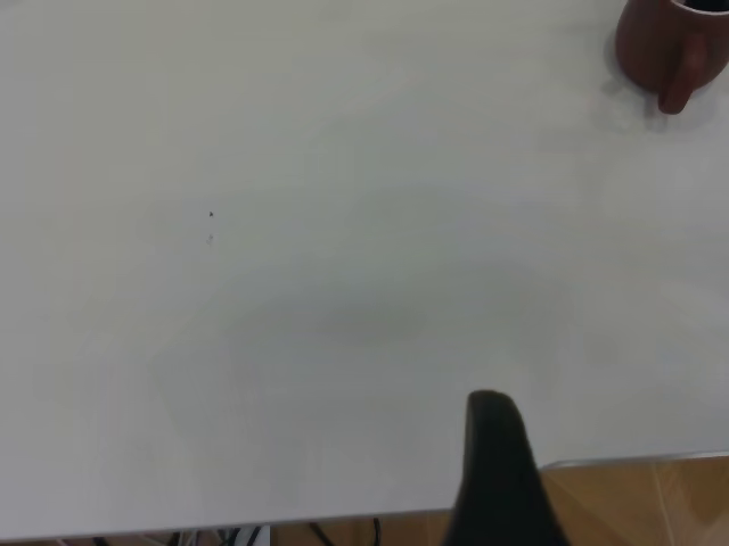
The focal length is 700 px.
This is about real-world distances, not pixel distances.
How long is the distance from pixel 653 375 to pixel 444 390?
0.14 m

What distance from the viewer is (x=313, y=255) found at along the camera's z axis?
1.778 ft

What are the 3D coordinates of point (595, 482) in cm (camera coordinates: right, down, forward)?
(44.3, 40.2, 139.8)

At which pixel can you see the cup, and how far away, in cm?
(666, 51), 55.0 cm

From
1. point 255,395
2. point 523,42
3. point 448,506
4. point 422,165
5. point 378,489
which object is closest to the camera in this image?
point 448,506

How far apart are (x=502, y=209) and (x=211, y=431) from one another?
27.7cm

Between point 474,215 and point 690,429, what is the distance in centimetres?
21.7

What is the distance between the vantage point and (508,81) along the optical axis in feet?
1.99

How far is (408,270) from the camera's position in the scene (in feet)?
1.75

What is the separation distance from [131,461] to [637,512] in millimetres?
1169

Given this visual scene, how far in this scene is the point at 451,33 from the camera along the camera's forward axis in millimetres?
630

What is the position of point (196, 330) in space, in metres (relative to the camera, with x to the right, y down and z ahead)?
(-0.131, 0.037, 0.520)

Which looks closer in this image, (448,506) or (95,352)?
(448,506)

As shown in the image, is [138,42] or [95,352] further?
[138,42]

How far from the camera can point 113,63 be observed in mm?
632

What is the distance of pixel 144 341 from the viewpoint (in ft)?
1.70

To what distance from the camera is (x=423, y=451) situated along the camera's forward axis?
18.63 inches

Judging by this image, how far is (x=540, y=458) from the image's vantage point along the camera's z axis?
0.47 meters
